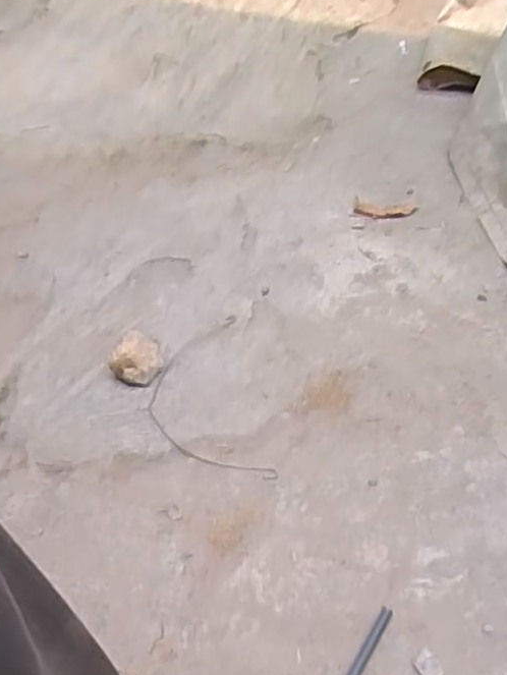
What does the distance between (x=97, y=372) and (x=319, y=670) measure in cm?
48.1

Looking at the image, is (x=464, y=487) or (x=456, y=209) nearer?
(x=464, y=487)

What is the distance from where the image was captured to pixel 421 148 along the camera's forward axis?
53.14 inches

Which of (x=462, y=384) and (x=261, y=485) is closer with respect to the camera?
(x=261, y=485)

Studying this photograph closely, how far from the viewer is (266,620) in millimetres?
562

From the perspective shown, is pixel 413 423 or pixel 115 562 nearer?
pixel 115 562

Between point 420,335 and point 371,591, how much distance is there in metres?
0.406

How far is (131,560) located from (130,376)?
0.255 metres

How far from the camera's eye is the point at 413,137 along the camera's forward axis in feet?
4.573

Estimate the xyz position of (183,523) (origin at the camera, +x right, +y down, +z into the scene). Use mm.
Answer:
(-73, 194, 645)

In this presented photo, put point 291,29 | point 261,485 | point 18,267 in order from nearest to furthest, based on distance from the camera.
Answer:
point 261,485
point 18,267
point 291,29

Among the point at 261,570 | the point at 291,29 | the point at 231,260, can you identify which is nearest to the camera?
the point at 261,570

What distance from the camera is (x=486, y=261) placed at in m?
1.035

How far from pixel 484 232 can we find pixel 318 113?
0.553m

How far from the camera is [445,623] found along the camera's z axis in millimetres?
545

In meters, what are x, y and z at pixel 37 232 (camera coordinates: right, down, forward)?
(-0.416, -0.200, 1.255)

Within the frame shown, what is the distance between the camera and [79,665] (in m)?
0.210

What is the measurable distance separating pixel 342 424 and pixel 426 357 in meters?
0.173

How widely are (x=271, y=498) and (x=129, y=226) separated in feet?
2.410

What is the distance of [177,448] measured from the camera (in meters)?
0.724

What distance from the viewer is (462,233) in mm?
1109

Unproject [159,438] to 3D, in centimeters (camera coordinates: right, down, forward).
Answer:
(-11.0, 11.9, 73.4)

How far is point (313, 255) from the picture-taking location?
1.057m
